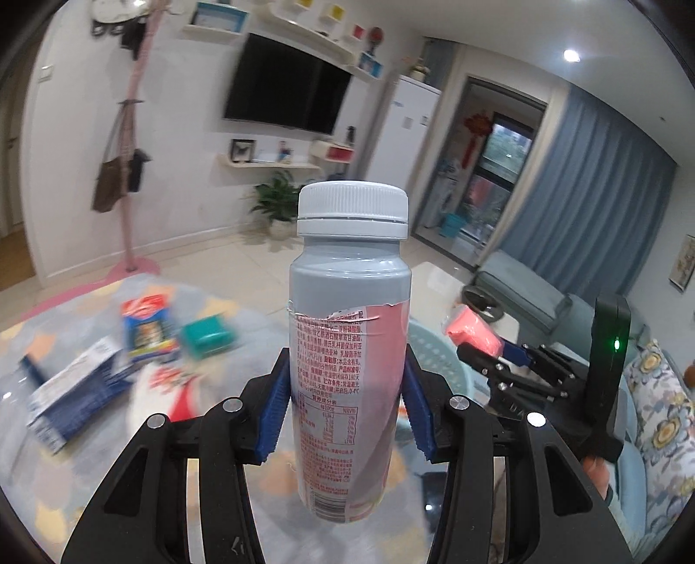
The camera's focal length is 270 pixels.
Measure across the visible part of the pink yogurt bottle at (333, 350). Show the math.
Real size ≈ 4.3 cm
Endpoints: (290, 348), (405, 355)
Size in pixels = √((405 - 290)² + (355 - 348)²) = 115 px
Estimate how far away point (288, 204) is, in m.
1.893
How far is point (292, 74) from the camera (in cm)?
141.5
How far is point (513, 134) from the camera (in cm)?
303.0
